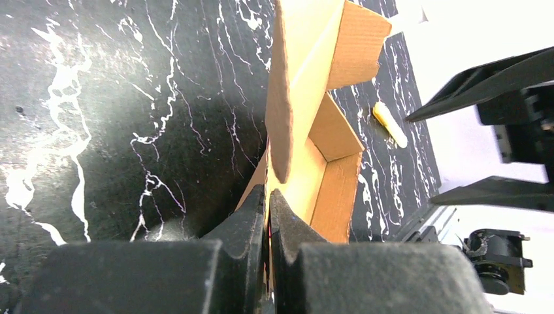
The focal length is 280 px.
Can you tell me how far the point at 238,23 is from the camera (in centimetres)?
29.3

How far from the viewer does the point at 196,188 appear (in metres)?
0.23

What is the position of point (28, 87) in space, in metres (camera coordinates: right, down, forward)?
(-0.142, -0.042, 0.163)

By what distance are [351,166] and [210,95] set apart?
17.7 centimetres

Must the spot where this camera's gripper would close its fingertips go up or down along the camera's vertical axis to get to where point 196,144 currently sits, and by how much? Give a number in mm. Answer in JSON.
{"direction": "up", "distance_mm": 30}

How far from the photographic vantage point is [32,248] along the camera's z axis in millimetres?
152

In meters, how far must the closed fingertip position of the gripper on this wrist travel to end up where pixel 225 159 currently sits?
0.11

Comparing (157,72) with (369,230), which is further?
(369,230)

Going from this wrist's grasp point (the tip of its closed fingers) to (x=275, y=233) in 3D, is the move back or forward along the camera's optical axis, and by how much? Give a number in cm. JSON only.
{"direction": "back", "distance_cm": 6.3}

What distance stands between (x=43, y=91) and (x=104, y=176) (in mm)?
61

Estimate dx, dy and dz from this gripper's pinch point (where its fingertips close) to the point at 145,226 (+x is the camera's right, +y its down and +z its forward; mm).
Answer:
(-86, 28, 46)

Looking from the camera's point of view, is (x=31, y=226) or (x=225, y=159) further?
(x=225, y=159)

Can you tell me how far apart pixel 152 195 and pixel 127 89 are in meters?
0.08

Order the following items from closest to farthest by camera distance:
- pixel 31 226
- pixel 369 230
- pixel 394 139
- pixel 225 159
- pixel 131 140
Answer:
pixel 31 226 < pixel 131 140 < pixel 225 159 < pixel 369 230 < pixel 394 139

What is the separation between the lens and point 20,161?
6.11 inches

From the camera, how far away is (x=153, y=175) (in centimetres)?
20.5

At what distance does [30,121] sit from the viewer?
0.528ft

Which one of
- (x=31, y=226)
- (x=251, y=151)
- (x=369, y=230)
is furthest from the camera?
(x=369, y=230)

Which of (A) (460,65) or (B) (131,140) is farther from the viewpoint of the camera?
(A) (460,65)

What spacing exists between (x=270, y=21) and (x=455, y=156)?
0.60 m

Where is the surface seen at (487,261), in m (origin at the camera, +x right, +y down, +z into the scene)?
(0.313, 0.147, 0.404)

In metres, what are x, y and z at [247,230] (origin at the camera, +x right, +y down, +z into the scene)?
(-0.008, 0.022, 0.087)

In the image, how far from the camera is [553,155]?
245mm

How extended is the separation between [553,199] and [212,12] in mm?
344

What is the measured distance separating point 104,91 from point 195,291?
0.20 metres

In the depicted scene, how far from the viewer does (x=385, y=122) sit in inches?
19.17

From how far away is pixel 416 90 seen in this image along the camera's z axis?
0.68 meters
